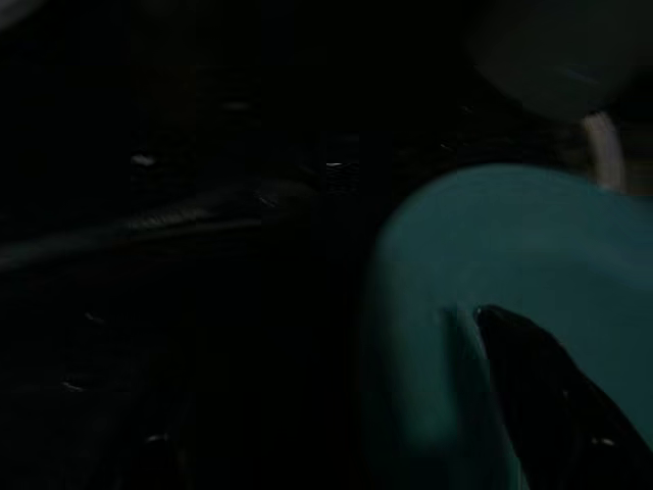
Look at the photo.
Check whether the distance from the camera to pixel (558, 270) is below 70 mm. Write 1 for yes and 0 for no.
0

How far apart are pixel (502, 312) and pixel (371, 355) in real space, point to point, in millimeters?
34 mm.

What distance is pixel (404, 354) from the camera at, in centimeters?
10.9 cm.

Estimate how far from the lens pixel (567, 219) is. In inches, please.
6.4 in.

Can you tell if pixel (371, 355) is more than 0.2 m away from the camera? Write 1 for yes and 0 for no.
0

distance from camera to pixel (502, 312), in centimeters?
10.0 cm.

